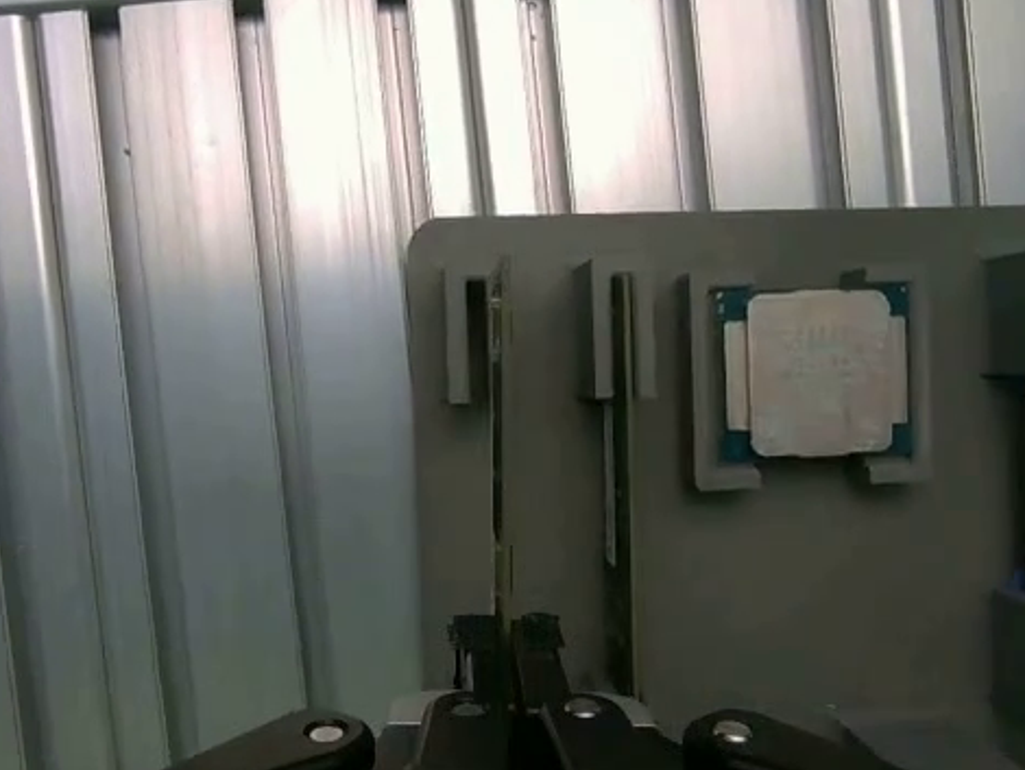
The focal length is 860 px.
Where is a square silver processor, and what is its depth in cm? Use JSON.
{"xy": [816, 391], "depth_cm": 22.3}
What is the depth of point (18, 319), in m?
0.235
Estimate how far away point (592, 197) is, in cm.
24.0
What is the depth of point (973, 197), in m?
0.246
